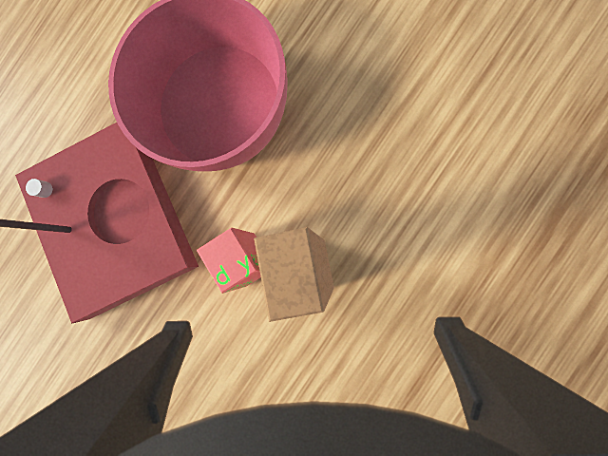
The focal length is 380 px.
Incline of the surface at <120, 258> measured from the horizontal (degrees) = 0
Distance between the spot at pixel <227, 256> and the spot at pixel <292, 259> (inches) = 2.9
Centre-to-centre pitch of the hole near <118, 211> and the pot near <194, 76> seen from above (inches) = 3.8
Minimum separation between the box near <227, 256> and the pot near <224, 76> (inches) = 1.5
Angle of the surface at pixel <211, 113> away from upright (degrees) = 90
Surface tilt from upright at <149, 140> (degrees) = 10
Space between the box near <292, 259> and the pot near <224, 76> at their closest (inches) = 2.2
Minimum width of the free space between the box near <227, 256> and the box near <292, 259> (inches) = 0.6
